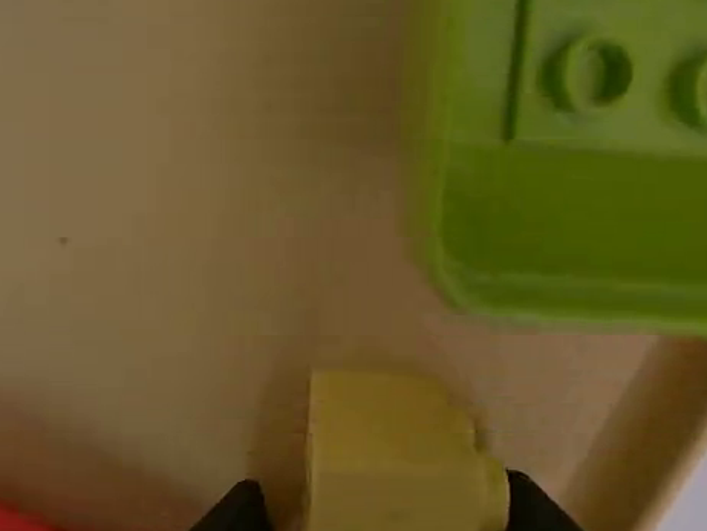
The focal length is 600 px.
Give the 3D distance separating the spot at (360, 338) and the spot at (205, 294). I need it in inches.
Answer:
1.0 in
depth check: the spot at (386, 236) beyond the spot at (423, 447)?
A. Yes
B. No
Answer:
A. Yes
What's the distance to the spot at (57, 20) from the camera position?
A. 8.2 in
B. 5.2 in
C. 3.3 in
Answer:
C. 3.3 in
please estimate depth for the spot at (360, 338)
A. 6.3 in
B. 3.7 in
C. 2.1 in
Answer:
B. 3.7 in
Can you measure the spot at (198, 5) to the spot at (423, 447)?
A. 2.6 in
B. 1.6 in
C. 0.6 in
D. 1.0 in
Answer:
A. 2.6 in
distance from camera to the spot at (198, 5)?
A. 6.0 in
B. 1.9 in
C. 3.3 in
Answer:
C. 3.3 in
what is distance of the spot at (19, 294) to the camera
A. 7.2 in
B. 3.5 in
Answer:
B. 3.5 in
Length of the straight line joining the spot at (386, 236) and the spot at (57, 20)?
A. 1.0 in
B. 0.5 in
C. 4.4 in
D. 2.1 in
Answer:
D. 2.1 in
